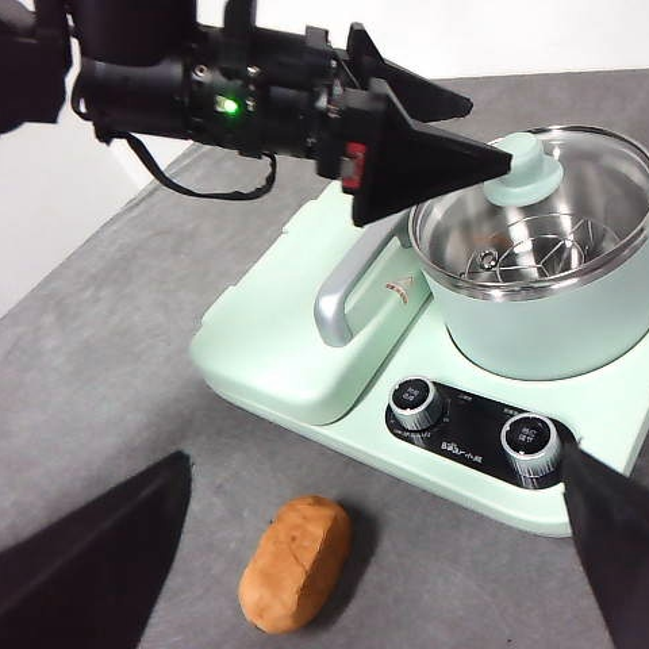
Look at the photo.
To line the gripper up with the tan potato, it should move 5.4 centimetres to the left and 21.5 centimetres down.
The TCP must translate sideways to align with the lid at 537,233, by 10.2 centimetres to the right.
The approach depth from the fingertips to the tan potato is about 19.8 centimetres.
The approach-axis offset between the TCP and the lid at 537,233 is 27.8 centimetres.
